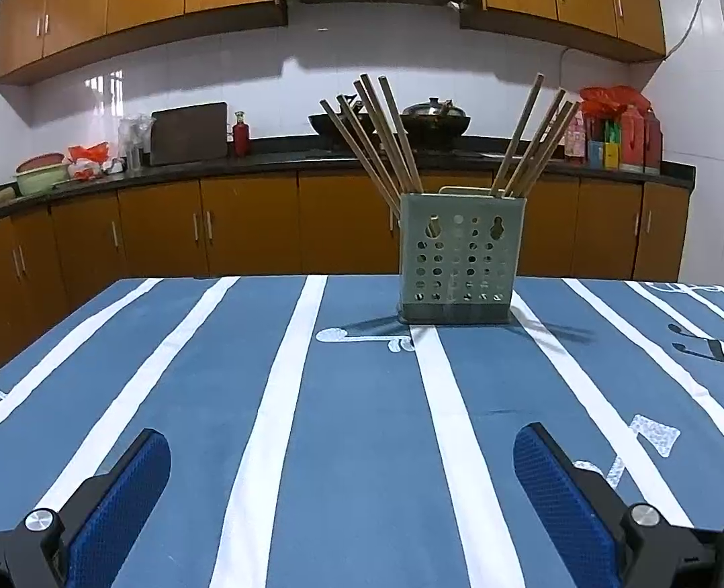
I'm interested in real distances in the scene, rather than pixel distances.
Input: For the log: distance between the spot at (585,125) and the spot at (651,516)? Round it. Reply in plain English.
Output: Estimated: 93 in.
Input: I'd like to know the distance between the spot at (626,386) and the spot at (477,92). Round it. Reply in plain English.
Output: About 78 in.
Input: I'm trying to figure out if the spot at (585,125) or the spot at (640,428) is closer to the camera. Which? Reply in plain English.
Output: The spot at (640,428) is nearer the lens.
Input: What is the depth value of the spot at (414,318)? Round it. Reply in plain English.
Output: 18 in from the camera.
